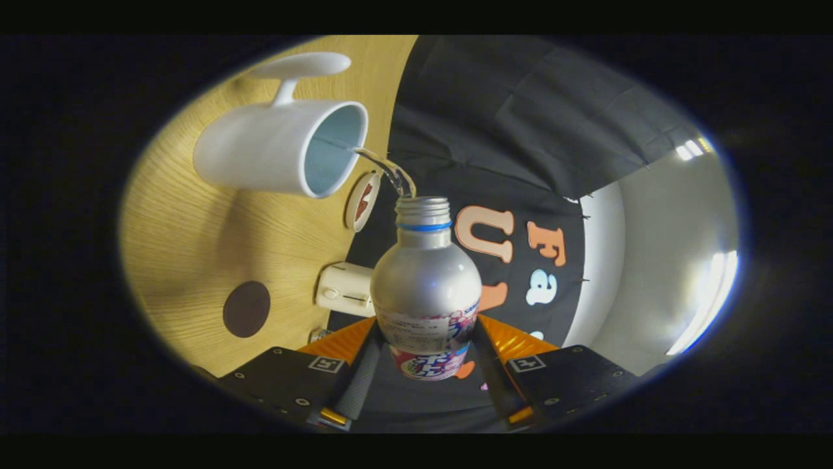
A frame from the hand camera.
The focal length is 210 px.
Question: Horizontally in the image, is the bottle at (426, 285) on the left or the right of the white ceramic mug?
Answer: Right.

Question: The bottle is the goal: which vertical direction on screen gets the white ceramic mug there?
Answer: Down.

Question: Quick one: the bottle wider than 30 mm?
Answer: Yes.

